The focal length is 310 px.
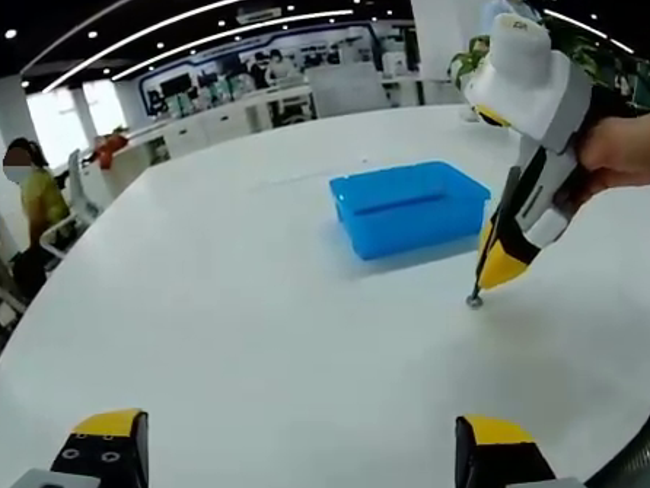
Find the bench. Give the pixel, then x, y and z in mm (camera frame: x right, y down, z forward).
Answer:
(244, 327), at (-75, 77, 272)

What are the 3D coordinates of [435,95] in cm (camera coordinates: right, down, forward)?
(125.3, -168.4, 302.8)

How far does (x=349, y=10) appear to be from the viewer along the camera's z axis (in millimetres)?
4417

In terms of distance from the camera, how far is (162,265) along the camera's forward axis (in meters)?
0.39

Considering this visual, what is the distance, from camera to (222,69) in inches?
182.22

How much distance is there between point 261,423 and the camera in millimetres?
188

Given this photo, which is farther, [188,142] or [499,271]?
[188,142]

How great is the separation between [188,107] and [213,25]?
66.38 inches

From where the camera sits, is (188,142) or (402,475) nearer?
(402,475)

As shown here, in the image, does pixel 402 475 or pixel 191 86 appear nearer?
pixel 402 475

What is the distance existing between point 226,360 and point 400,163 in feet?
1.53

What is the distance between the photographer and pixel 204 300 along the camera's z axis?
31.2 cm

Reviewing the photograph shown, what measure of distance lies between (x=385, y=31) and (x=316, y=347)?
19.990ft

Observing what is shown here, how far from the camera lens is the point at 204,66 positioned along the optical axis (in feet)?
14.99

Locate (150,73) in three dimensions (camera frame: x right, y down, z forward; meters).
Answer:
(-3.289, -3.428, 4.623)

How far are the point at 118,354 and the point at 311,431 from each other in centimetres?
22.4

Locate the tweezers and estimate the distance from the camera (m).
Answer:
(490,239), 0.225 m

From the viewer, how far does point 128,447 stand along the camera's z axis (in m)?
0.06

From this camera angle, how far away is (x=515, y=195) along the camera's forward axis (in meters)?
0.20
